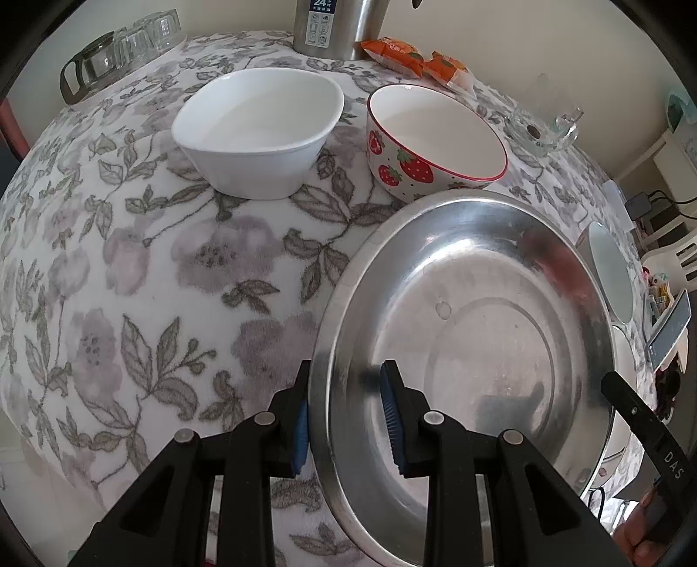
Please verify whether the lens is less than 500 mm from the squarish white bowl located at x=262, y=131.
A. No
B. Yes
B.
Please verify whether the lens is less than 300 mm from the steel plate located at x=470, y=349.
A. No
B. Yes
B.
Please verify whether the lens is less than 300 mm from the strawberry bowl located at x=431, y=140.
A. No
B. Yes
B.
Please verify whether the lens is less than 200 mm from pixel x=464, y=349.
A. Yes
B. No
A.
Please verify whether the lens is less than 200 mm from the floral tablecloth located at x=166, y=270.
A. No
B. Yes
B.
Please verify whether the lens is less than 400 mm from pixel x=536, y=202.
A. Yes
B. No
A.
